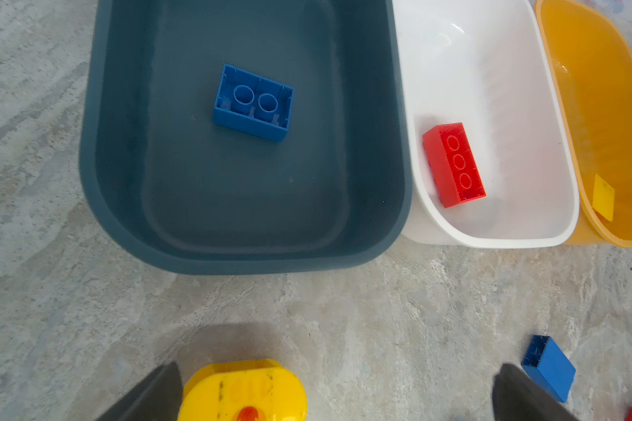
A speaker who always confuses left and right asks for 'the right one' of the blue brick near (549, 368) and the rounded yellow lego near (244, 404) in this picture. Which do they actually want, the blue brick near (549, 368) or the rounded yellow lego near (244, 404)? the rounded yellow lego
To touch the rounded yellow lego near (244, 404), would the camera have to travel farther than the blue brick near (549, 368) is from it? no
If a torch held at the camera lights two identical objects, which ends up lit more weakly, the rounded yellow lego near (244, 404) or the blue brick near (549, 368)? the blue brick
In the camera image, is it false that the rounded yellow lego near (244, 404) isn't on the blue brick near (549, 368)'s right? no
